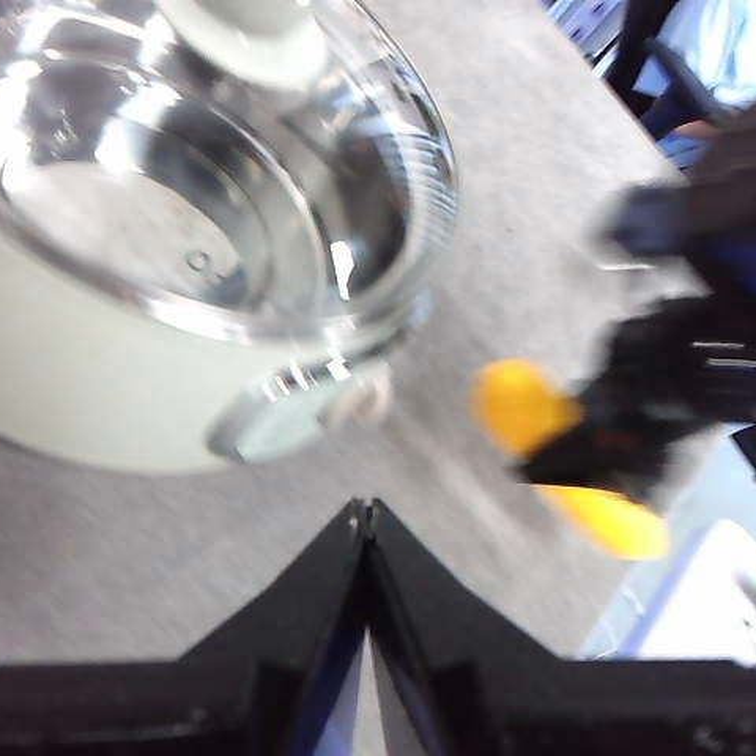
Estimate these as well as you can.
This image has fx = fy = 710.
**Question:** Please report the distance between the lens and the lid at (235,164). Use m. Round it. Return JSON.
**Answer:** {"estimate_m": 0.40}

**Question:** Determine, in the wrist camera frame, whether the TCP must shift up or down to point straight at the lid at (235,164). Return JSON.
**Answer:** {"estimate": "up"}

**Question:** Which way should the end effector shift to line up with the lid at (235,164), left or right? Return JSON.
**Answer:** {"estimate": "left"}

